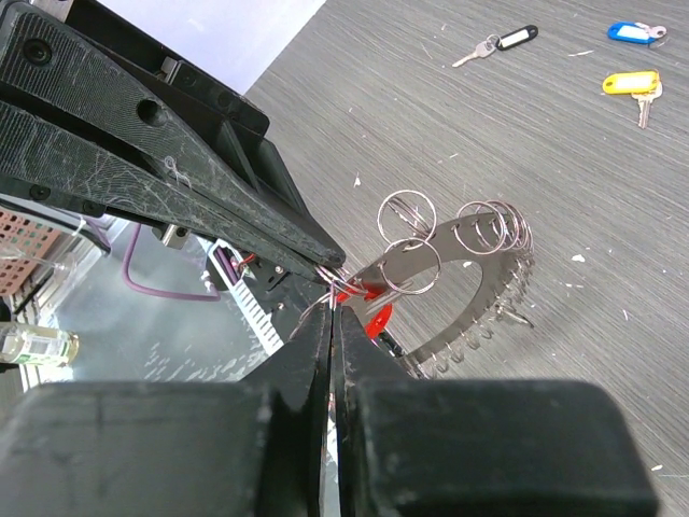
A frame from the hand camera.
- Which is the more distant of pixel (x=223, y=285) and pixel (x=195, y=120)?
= pixel (x=223, y=285)
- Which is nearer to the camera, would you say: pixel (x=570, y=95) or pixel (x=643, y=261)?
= pixel (x=643, y=261)
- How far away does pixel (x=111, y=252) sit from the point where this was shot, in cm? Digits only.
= 78.6
